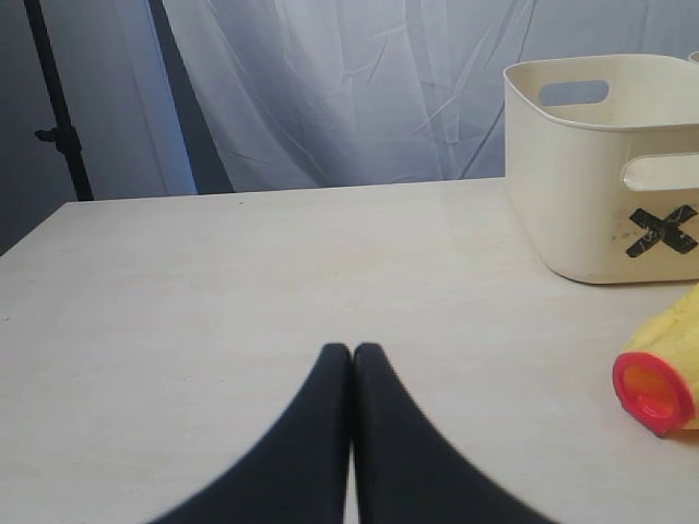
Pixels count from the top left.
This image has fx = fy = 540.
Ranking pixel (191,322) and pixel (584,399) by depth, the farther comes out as pixel (191,322).
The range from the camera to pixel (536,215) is 489 mm.
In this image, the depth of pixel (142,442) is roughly 356 mm.
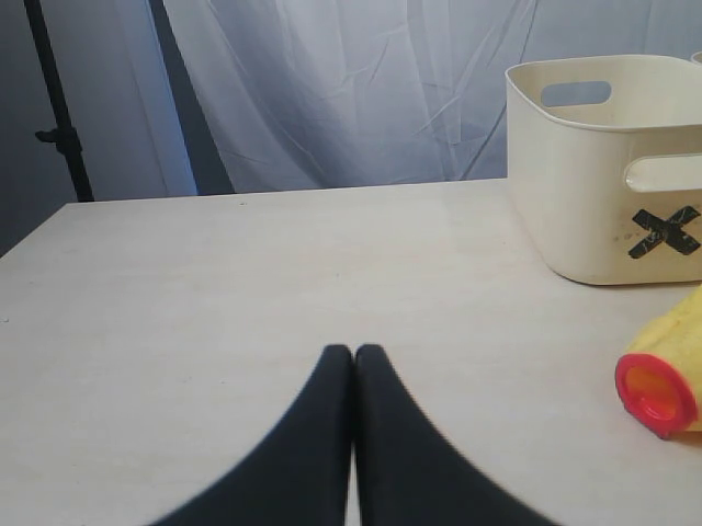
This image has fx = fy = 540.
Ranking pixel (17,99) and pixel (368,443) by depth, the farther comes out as pixel (17,99).
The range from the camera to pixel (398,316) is 450 mm.
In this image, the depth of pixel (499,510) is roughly 61 mm.
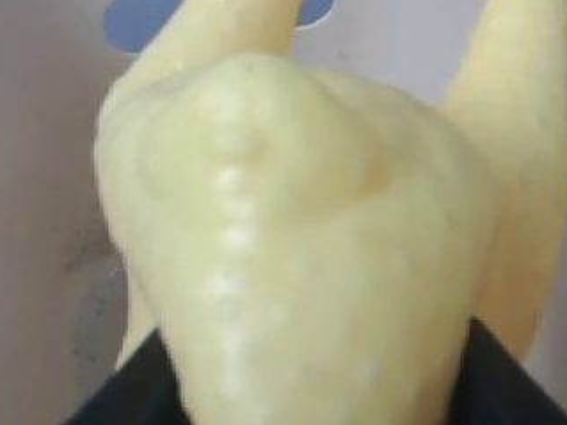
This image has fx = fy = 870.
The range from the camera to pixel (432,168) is 106 mm.
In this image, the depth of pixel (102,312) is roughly 331 mm.
